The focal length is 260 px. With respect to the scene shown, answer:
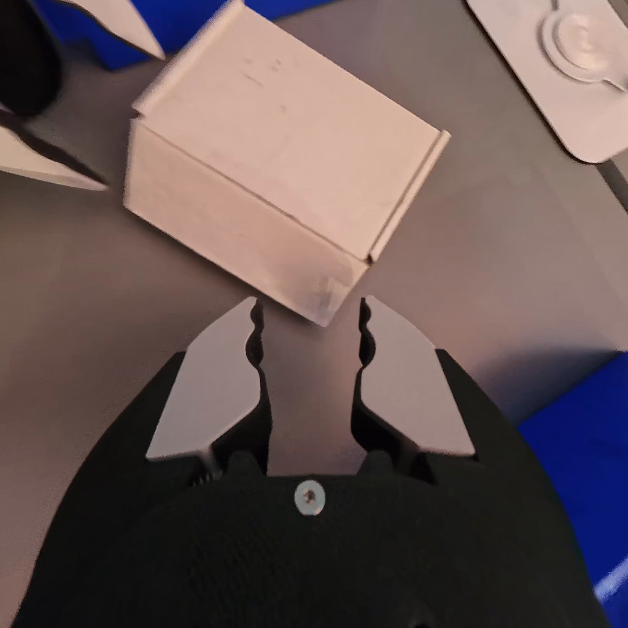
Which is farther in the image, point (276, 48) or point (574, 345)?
point (574, 345)

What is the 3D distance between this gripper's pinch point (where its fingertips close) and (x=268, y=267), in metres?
0.040

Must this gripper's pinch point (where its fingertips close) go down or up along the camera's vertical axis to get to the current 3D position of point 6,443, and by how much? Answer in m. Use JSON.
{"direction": "down", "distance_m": 0.082}

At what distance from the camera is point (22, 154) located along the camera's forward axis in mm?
125

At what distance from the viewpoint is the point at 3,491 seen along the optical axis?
0.150m

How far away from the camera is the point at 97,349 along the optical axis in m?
0.169

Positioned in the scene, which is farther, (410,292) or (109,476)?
(410,292)

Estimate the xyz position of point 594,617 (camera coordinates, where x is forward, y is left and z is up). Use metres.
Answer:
(0.040, -0.043, -0.046)

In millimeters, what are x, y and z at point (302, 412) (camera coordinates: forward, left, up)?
(181, 8, -68)

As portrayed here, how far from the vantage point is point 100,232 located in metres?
0.181

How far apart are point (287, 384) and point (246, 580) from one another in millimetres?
142

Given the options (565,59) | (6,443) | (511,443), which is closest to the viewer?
(511,443)

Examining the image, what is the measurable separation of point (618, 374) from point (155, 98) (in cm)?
35.8

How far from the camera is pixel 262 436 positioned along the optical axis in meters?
0.078

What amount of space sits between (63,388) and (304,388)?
14.9cm

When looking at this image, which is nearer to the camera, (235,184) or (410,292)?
(235,184)

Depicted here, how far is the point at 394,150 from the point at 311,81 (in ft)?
0.215

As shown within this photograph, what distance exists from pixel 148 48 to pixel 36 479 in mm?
243

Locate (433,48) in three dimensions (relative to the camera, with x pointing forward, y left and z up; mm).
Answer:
(249, -113, 251)

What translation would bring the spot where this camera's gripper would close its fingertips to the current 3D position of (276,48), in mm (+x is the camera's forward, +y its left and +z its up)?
(16, 21, 156)

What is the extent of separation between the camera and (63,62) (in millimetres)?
196

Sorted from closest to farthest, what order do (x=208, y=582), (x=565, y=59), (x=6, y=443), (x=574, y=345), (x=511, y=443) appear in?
1. (x=208, y=582)
2. (x=511, y=443)
3. (x=6, y=443)
4. (x=574, y=345)
5. (x=565, y=59)

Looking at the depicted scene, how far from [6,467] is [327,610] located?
217 millimetres

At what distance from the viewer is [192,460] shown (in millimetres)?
61

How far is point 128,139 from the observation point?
7.64 inches

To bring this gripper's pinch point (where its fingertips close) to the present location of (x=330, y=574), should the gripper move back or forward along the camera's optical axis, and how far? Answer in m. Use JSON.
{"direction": "back", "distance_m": 0.104}

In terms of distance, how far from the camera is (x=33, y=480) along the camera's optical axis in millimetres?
153
